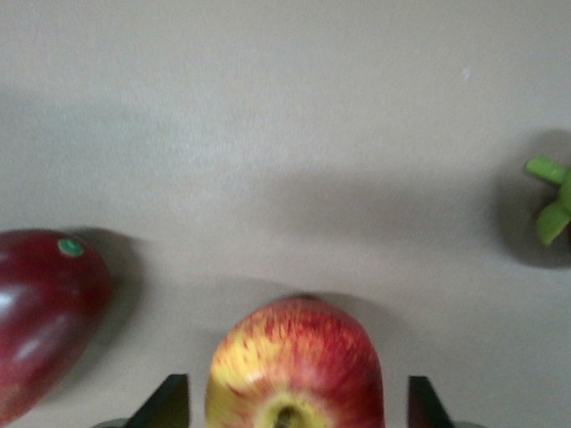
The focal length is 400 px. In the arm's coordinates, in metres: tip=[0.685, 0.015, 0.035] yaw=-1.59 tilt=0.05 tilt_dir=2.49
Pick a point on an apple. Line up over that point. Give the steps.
Apple: pixel (295, 388)
Where the gripper would land: (298, 400)
Offset right in the picture: about 0.002 m
Offset up in the picture: about 0.018 m
Picture right, in the arm's axes = (cos(yaw), sin(yaw)) = (cos(-1.59), sin(-1.59)) = (-0.019, -1.000)
Picture up, in the arm's axes = (-sin(yaw), cos(yaw)) = (1.000, -0.019)
Move = offset right * picture right + offset up * picture up = 0.002 * (-0.019, -1.000) + 0.018 * (1.000, -0.019) = (0.018, -0.002) m
New position = tip + move = (0.685, 0.015) + (0.018, -0.002) = (0.703, 0.013) m
Distance to move = sqrt(0.018^2 + (-0.002)^2) = 0.018 m
Lined up before the move (within 0.02 m)? 0.018 < 0.02, so yes
